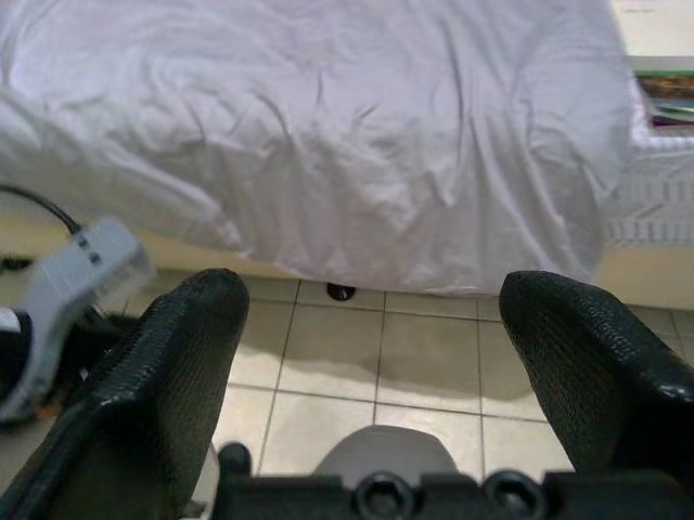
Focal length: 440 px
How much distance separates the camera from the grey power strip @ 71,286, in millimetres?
210 mm
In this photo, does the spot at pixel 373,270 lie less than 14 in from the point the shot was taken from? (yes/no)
no
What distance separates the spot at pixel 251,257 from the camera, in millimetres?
670 mm
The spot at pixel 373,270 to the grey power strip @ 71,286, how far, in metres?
0.442 m
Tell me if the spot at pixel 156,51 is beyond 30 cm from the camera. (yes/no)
yes
